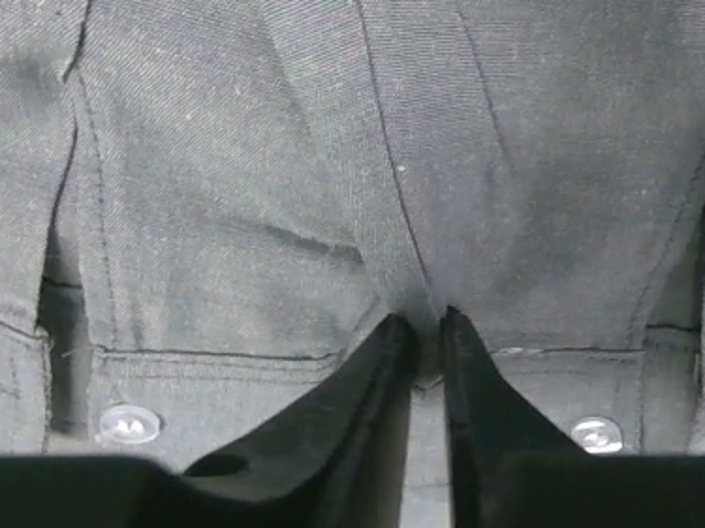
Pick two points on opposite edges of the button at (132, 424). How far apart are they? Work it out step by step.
True span ≈ 1.2 cm
Edge pixels: (100, 421), (160, 427)
Apparent span = √((160 − 100)² + (427 − 421)²) = 60 px
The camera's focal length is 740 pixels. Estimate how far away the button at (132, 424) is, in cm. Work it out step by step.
Depth = focal length × true span / apparent span = 740 × 1.2 / 60 = 14.8 cm
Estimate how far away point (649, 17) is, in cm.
10.8
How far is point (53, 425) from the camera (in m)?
0.166
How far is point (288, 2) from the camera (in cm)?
10.4
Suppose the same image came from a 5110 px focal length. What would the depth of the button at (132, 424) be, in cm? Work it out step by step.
Depth = focal length × true span / apparent span = 5110 × 1.2 / 60 = 102.2 cm
